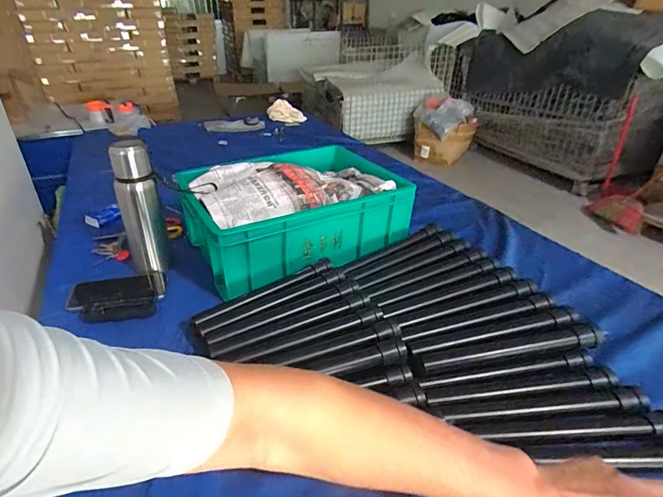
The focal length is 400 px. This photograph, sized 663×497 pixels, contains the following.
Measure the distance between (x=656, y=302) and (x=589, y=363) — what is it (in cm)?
26.0

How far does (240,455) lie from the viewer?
285 mm

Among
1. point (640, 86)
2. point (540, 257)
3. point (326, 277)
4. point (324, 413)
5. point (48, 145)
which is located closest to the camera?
point (324, 413)

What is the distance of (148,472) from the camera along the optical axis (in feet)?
0.759

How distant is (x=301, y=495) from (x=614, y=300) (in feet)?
2.003

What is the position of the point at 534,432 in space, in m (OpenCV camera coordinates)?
(0.231, 0.212, 0.479)

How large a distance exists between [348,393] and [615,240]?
2.501m

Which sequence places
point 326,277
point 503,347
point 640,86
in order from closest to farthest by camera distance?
point 503,347, point 326,277, point 640,86

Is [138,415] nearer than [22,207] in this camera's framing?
Yes

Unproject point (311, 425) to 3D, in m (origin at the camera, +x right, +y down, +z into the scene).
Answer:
(-0.016, 0.132, 0.294)

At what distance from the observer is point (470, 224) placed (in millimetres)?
924

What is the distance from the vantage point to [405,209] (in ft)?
2.547

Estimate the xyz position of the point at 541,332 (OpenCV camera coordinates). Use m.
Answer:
(0.283, 0.114, 0.568)

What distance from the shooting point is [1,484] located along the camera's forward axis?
0.189 metres

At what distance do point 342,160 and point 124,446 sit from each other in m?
0.812

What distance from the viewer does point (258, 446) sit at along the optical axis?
0.940 feet

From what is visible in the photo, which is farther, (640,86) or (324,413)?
(640,86)

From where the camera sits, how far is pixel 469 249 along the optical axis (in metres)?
0.745

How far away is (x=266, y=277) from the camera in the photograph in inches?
27.17

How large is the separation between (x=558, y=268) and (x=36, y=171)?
1.800 meters

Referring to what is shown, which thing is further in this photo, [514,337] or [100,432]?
[514,337]

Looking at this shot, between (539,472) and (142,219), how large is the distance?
632 millimetres

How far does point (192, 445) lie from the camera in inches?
9.66
